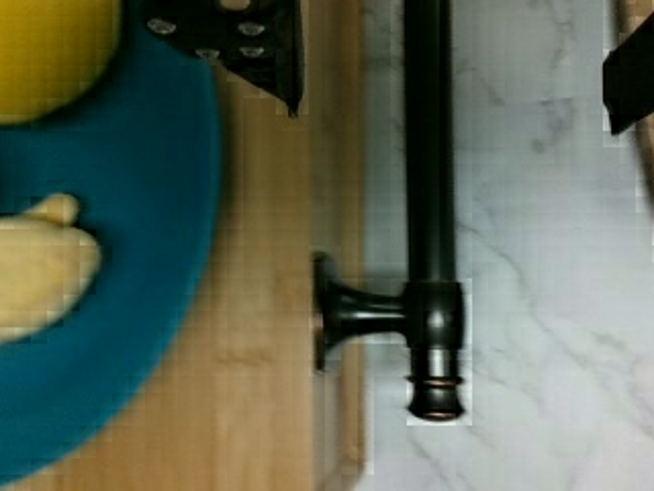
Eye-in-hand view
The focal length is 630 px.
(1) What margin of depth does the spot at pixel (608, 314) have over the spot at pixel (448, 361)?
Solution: 7.1 cm
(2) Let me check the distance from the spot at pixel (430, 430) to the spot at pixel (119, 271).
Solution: 19.4 cm
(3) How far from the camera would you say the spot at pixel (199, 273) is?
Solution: 21.4 cm
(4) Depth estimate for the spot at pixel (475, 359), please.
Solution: 34.1 cm
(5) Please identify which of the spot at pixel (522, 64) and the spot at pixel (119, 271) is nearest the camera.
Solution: the spot at pixel (119, 271)
